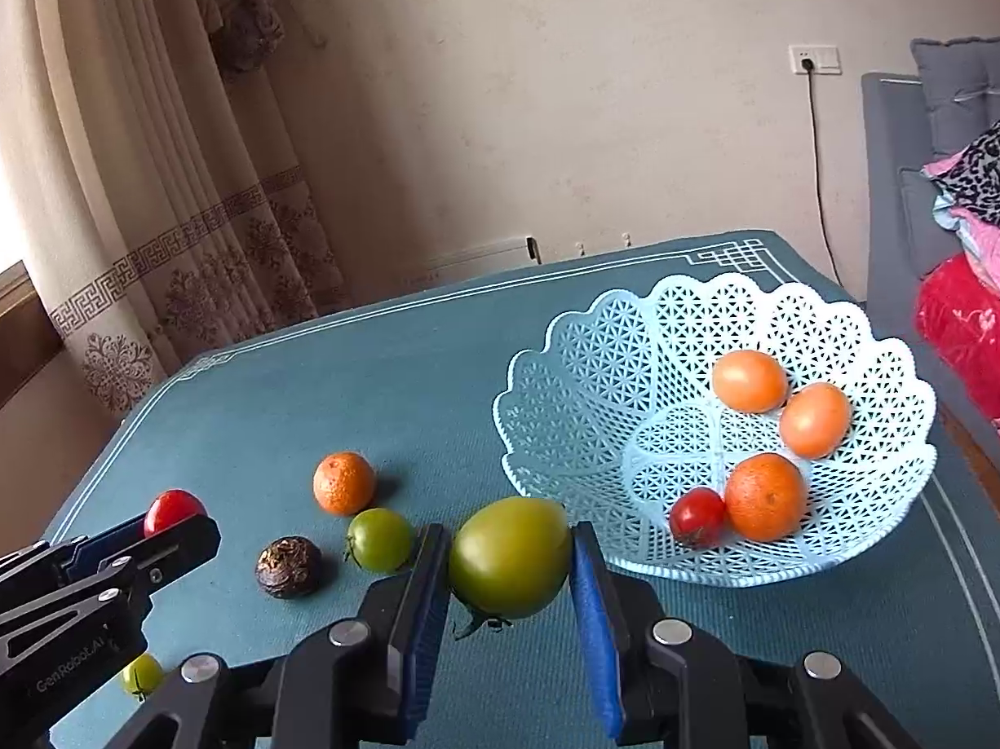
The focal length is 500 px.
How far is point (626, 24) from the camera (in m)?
1.022
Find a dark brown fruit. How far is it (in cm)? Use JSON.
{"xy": [290, 561], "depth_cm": 25.3}
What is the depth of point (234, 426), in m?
0.428
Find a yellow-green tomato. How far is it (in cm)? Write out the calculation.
Pixel: (512, 550)
Opposite edges: (503, 618), (517, 496)
Span in the image = √((517 - 503)² + (618 - 496)²) = 123 px
Real span ≈ 2.9 cm
Distance from the camera = focal length × real span / span in the image = 500 × 2.9 / 123 = 11.8 cm
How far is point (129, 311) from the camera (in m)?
0.601
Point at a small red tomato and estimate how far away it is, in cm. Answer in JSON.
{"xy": [698, 513], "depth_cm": 20.4}
